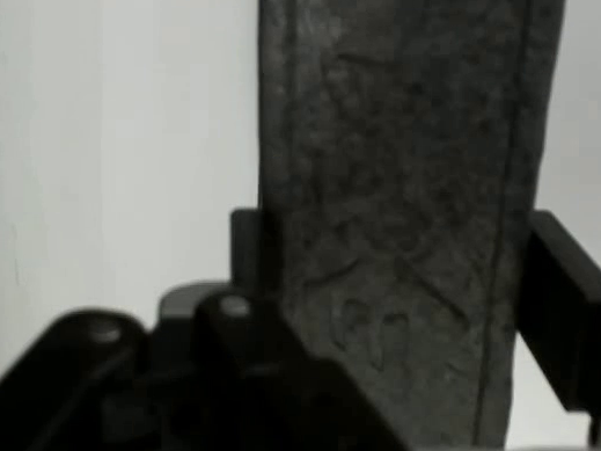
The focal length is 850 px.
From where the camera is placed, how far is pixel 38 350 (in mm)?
112

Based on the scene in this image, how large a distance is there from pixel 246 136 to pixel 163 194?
8.8 cm

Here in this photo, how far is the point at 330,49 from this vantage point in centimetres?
13.8

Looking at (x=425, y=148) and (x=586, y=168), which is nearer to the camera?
(x=425, y=148)

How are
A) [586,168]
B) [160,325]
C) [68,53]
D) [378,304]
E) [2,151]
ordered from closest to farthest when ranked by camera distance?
[160,325], [378,304], [586,168], [68,53], [2,151]

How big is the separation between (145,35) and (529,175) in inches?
13.16

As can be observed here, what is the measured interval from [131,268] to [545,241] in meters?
0.37

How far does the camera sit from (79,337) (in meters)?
0.11

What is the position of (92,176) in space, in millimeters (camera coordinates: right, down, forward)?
(-131, -31, 525)

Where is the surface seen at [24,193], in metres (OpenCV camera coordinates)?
(-0.207, -0.024, 0.624)

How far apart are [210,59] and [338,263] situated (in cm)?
26.5

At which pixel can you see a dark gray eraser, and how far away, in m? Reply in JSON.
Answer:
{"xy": [412, 86], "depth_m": 0.141}

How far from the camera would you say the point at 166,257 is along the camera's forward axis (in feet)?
1.51

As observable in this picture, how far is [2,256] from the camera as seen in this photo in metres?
0.68

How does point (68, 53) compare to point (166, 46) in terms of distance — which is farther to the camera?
point (68, 53)

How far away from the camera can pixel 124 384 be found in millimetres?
111

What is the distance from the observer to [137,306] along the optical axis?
19.55 inches

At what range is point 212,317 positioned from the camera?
0.12 meters
